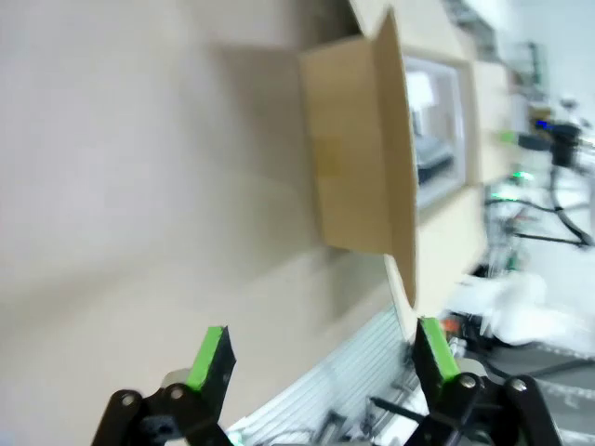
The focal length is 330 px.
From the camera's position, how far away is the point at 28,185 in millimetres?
198

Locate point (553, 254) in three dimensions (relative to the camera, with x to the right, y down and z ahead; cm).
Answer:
(235.7, 13.1, 257.3)

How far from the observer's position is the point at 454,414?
7.8 cm

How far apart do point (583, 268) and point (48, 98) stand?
3.59 metres

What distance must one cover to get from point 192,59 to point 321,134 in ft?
0.57

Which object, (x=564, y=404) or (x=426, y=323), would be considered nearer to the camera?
(x=426, y=323)

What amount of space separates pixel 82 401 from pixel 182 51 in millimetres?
345

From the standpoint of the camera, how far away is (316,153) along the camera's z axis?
1.333 feet

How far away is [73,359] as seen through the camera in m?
0.24

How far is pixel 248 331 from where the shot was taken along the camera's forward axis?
383mm

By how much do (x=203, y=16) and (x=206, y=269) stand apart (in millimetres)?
262

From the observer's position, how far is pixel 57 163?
21.3 centimetres

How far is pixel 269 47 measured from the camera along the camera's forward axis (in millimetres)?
340

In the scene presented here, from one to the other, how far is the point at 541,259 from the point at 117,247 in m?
3.44

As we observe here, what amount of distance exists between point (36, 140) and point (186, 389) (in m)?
0.24

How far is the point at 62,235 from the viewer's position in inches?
8.83

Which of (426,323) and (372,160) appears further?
(372,160)

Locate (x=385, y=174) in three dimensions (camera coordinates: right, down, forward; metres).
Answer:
(0.085, -0.070, 0.343)

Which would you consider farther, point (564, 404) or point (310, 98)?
point (564, 404)

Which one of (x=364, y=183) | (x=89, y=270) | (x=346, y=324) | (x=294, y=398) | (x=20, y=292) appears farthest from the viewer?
(x=294, y=398)

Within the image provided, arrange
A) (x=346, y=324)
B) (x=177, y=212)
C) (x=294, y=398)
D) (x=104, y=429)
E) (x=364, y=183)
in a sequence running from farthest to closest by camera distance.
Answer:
(x=294, y=398), (x=346, y=324), (x=364, y=183), (x=177, y=212), (x=104, y=429)

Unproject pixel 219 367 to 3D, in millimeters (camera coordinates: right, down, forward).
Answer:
(-32, 49, 120)

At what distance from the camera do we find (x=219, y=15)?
0.29m
